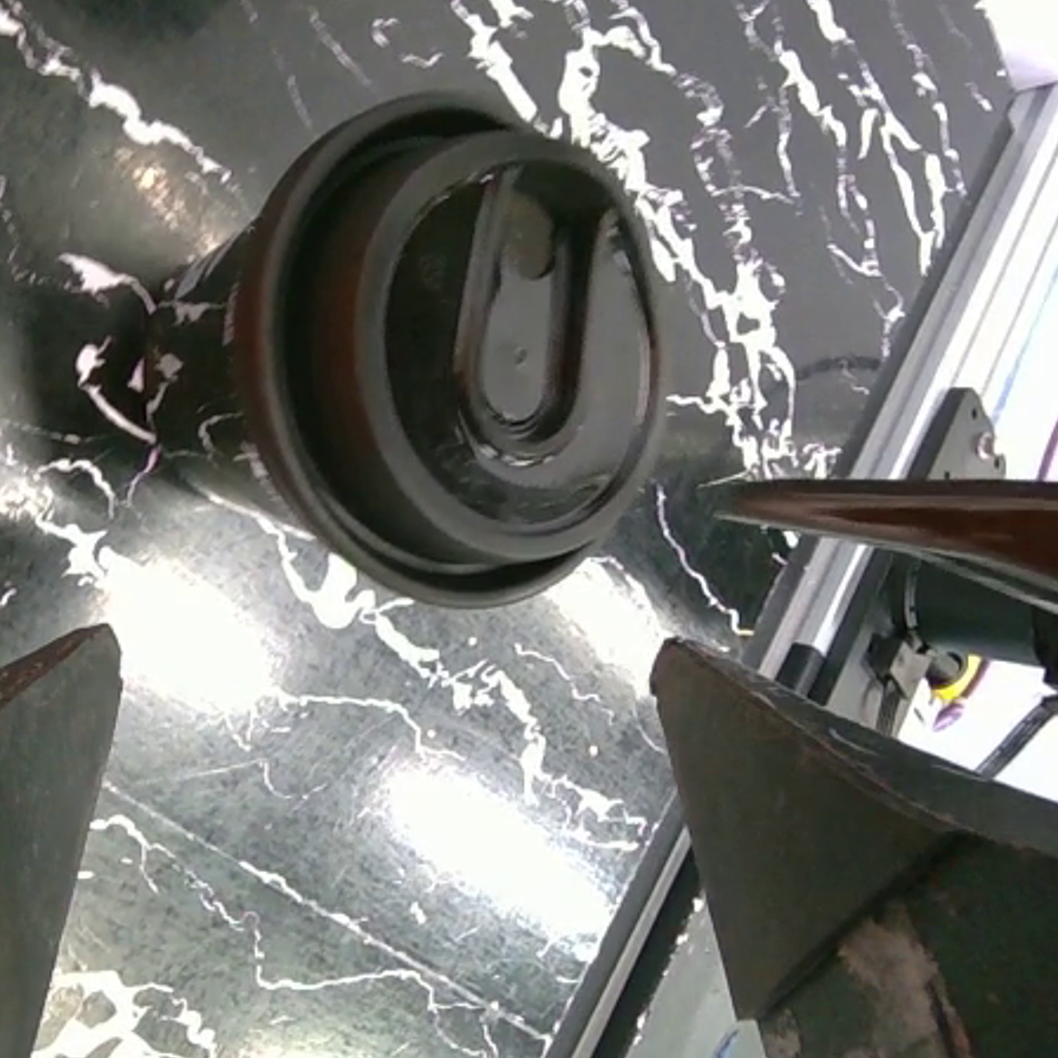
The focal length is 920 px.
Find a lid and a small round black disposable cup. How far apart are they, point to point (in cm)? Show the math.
Lid: pixel (478, 369), depth ≈ 14.9 cm
Small round black disposable cup: pixel (409, 369), depth ≈ 14.3 cm
Difference across the image ≈ 1.1 cm
Depth difference = 14.9 - 14.3 = 0.6 cm
Straight-line distance = √(difference across the image² + depth difference²) = √(1.1² + 0.6²) = 1.3 cm
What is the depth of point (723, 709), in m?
0.122
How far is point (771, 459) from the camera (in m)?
0.381
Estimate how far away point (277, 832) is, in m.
0.258
